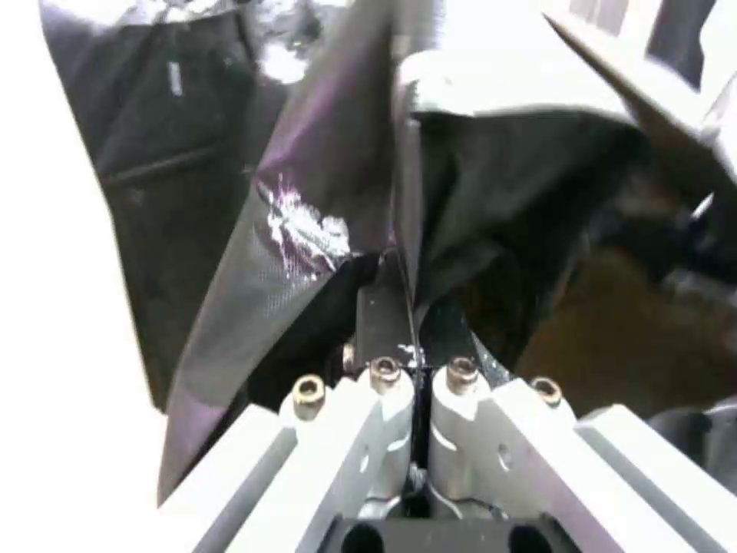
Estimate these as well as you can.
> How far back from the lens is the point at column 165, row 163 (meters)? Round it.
About 0.27 m.
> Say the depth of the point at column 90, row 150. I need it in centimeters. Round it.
About 25 cm.
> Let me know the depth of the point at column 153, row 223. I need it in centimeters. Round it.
About 28 cm.
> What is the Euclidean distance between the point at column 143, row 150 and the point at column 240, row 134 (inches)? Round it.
About 3 in.
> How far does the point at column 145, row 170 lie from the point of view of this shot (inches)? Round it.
About 11 in.
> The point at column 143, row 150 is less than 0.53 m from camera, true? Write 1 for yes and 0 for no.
1
